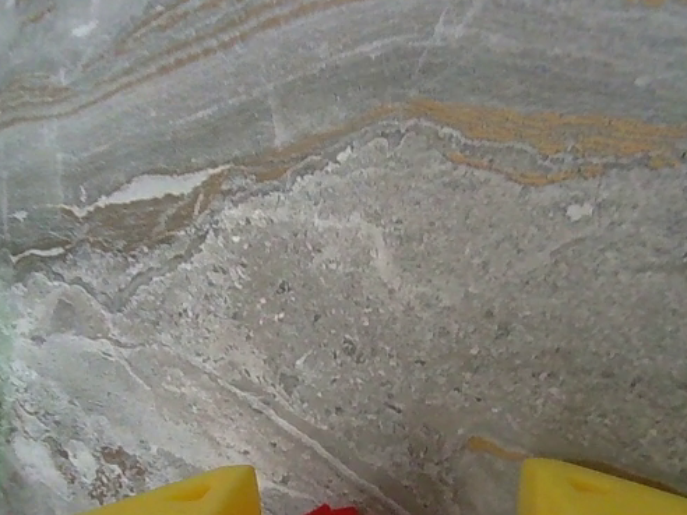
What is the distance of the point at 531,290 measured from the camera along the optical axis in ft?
0.300

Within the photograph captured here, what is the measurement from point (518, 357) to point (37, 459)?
18.4cm

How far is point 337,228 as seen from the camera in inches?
4.58

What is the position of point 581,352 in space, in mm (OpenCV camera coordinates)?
(39, 16, 86)

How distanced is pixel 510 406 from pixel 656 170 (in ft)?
0.150

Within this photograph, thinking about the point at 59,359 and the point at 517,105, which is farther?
the point at 59,359

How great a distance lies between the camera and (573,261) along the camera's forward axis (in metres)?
0.087

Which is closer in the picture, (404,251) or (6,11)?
(404,251)

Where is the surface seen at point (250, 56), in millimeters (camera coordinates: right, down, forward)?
(-21, -47, 131)

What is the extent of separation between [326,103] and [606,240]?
64mm

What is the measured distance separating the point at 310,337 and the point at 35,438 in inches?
5.42

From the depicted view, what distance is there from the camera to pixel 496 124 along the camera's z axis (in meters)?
0.095

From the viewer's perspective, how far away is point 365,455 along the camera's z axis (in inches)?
4.44

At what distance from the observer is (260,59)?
5.07 inches

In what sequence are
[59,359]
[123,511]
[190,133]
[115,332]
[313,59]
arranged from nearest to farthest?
[123,511] < [313,59] < [190,133] < [115,332] < [59,359]

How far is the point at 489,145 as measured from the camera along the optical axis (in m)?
0.096

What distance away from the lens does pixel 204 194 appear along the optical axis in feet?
0.463

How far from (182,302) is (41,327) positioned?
7.8 centimetres

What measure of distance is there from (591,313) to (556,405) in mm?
17

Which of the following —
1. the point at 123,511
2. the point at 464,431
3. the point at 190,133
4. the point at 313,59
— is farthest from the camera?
the point at 190,133

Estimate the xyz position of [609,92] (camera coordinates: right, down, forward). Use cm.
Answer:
(4.2, -2.6, 8.4)

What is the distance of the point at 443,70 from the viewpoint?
0.101m

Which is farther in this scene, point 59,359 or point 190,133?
point 59,359
